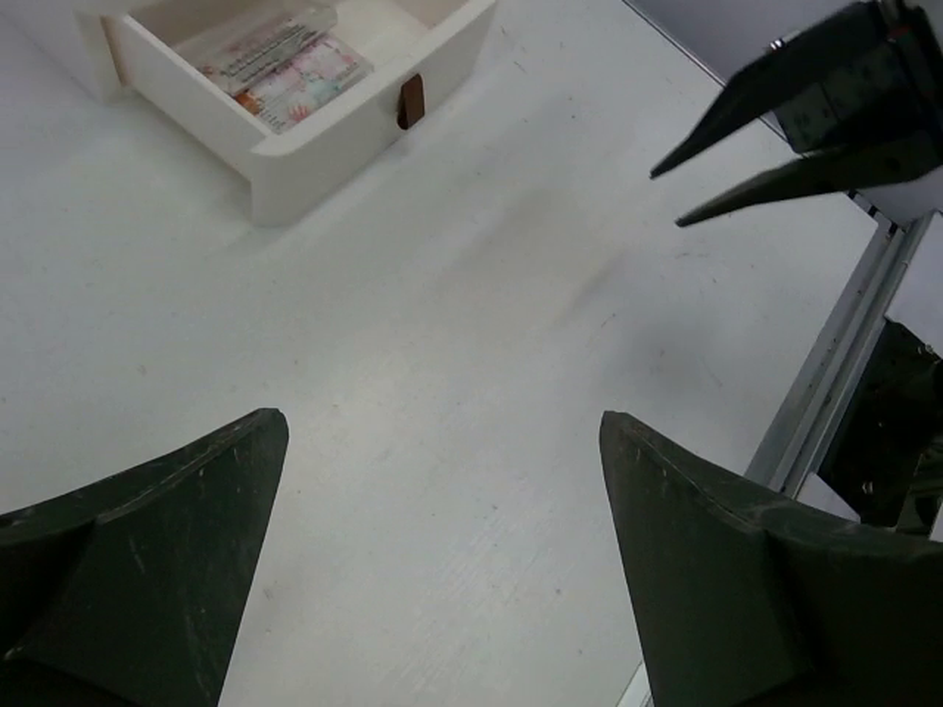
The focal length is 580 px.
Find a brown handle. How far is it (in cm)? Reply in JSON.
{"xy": [410, 111], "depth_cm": 42.2}
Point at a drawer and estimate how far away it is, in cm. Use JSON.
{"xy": [430, 40], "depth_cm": 41.1}
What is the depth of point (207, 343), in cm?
35.9
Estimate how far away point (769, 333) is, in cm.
50.0
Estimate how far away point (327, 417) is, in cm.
36.5
